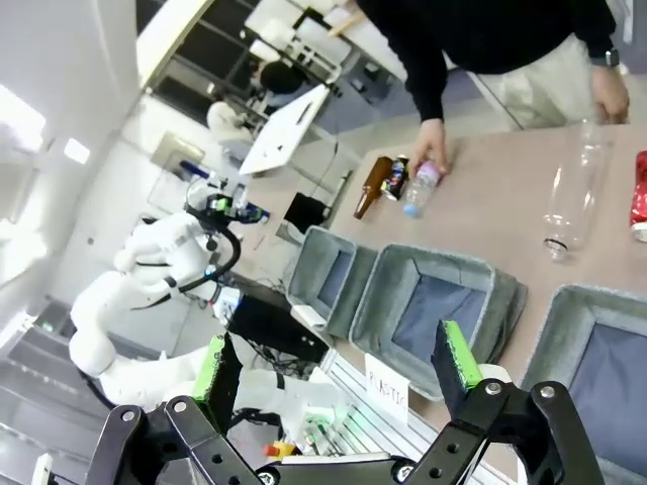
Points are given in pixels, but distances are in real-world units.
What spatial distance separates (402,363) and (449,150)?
561 millimetres

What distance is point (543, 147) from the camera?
1.980ft

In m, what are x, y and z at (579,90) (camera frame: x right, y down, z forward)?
(0.498, -0.310, 0.523)

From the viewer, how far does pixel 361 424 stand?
820mm

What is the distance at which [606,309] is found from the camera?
361mm

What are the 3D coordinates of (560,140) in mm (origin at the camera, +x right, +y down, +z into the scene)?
(455, -211, 563)

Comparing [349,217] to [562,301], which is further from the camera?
[349,217]

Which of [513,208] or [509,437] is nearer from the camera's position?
[509,437]

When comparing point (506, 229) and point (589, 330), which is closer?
point (589, 330)

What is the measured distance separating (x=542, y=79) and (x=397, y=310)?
0.566 meters

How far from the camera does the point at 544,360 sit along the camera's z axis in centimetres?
40.5

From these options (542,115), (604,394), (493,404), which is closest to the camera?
(493,404)

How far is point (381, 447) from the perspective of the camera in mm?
719

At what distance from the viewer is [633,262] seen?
0.378 m

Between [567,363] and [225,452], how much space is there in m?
0.486

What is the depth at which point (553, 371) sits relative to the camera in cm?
40.4

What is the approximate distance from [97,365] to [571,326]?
817mm

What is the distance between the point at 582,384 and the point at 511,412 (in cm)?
43.2

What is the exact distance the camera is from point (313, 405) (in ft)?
2.977

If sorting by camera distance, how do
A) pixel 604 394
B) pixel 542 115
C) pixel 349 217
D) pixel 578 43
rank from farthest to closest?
pixel 349 217 → pixel 542 115 → pixel 578 43 → pixel 604 394

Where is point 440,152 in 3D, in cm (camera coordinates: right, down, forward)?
(29.9, -24.8, 84.5)

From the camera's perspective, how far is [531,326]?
0.513m

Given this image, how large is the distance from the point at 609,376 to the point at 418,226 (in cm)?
62.3
